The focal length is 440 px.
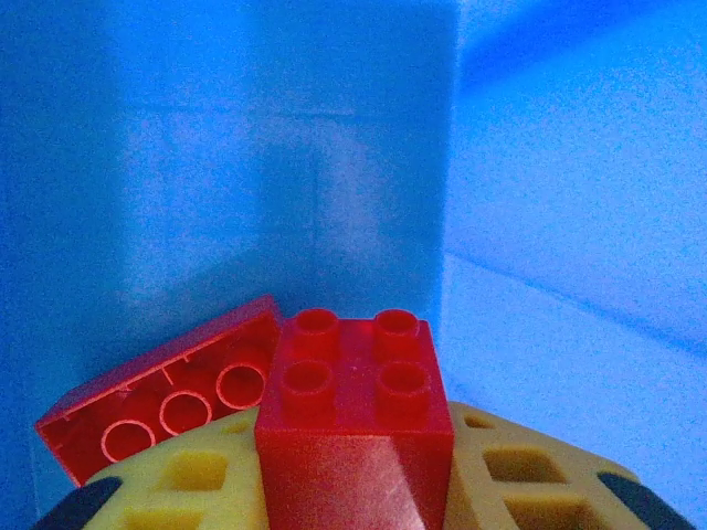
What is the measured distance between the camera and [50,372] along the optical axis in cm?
12.5

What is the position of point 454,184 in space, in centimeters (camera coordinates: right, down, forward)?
(3.2, -2.5, 13.1)

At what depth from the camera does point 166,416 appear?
108 mm

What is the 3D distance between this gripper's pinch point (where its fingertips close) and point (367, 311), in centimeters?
4.8

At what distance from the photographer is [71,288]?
0.398ft

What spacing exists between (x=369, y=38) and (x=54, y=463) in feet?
0.511

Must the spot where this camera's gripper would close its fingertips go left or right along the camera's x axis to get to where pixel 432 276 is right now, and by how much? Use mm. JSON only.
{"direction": "right", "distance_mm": 25}

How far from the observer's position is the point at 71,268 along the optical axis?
4.73 inches

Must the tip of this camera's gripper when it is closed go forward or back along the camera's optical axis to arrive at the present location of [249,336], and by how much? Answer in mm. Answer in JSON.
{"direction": "forward", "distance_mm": 25}

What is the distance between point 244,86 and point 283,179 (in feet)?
0.088

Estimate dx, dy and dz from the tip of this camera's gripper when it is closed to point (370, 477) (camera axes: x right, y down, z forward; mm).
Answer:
(2, -2, -24)

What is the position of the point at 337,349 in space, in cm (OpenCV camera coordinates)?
(-0.2, 1.6, 8.3)

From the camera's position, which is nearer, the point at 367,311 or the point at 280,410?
the point at 280,410

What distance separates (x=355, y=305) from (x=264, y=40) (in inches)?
3.12

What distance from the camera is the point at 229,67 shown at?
0.382ft

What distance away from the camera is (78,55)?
0.362 ft

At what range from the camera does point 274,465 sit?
2.76 inches

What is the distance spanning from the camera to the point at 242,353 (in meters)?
0.112

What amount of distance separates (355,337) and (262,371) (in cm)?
3.3

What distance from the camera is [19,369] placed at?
12.3cm

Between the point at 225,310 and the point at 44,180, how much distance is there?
0.059 m

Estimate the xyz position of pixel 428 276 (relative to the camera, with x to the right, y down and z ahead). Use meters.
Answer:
(0.025, 0.003, 0.138)

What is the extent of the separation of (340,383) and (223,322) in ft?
0.185

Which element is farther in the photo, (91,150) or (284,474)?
(91,150)
